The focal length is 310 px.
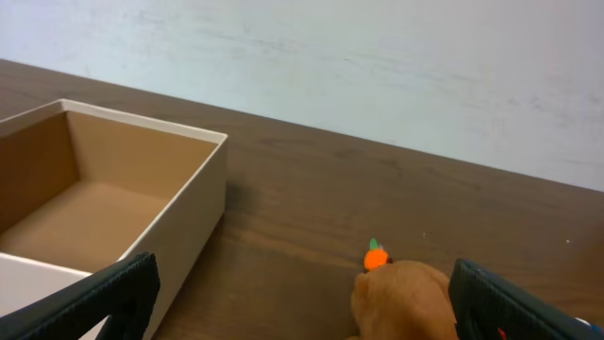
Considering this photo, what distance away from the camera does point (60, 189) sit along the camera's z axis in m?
0.335

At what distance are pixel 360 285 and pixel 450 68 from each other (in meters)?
0.418

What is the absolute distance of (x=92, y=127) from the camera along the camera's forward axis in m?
0.318

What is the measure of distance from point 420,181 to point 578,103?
0.960ft

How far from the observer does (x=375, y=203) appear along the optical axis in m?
0.428

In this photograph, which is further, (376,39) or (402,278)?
(376,39)

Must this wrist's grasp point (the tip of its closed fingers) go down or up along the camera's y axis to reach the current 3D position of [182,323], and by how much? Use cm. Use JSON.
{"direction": "down", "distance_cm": 8.9}

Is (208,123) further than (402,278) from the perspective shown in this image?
Yes

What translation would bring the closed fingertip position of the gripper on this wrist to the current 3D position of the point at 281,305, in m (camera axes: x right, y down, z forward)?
(-0.015, 0.087, 0.177)

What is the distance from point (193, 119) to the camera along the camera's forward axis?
0.551m

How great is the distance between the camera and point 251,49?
0.547 m

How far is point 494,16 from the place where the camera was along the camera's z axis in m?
0.461

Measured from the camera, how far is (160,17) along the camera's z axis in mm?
547

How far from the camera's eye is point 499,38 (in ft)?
1.553

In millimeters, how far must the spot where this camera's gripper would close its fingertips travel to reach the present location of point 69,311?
57

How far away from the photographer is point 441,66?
507 millimetres

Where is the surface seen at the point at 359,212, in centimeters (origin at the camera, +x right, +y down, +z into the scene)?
(7.9, 5.7, 40.5)

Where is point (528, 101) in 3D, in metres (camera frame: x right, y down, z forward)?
(0.388, -0.113, 0.512)

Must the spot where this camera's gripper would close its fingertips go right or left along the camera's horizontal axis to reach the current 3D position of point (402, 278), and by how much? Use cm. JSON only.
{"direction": "right", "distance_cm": 7.4}

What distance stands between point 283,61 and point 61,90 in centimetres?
42.1

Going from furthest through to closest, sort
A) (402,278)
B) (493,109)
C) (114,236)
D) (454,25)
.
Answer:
(493,109)
(454,25)
(114,236)
(402,278)

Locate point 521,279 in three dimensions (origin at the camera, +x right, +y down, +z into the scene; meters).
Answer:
(0.255, 0.127, 0.348)

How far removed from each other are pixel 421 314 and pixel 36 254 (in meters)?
0.321

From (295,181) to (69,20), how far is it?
1.803 ft

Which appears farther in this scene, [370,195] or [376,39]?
[376,39]

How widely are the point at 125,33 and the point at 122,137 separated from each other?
368mm

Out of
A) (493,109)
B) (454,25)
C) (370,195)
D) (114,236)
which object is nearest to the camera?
(114,236)
